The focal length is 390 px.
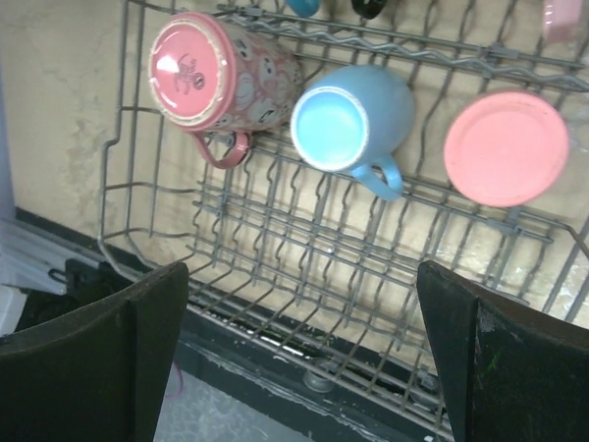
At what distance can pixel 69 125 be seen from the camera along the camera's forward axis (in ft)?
1.837

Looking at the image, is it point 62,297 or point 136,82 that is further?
point 62,297

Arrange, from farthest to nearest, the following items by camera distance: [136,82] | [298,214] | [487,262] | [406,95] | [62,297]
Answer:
[62,297] → [136,82] → [298,214] → [487,262] → [406,95]

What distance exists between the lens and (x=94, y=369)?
0.085 m

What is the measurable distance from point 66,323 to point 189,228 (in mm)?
415

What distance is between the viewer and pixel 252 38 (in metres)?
0.311

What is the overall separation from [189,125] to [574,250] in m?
0.327

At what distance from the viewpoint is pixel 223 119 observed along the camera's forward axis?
0.301 metres

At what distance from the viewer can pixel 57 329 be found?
85 mm

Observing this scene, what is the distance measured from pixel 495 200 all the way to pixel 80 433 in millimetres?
208

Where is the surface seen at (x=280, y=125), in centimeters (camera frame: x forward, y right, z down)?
(39.3, -1.4, -9.7)

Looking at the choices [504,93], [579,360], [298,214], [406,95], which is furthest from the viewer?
[298,214]

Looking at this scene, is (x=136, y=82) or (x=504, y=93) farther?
(x=136, y=82)

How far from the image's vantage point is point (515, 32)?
0.294m

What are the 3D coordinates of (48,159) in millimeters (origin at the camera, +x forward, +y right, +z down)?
(601, -380, -95)

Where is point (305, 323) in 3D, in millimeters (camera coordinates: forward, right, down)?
(447, 13, 120)

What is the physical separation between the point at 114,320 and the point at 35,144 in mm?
644

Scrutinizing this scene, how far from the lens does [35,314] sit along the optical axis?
0.477 metres

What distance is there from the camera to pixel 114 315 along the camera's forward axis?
9.4cm

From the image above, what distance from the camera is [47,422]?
7.1 cm

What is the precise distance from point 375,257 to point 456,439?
10.77 inches

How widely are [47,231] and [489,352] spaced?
724 mm

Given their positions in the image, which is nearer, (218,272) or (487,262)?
(487,262)
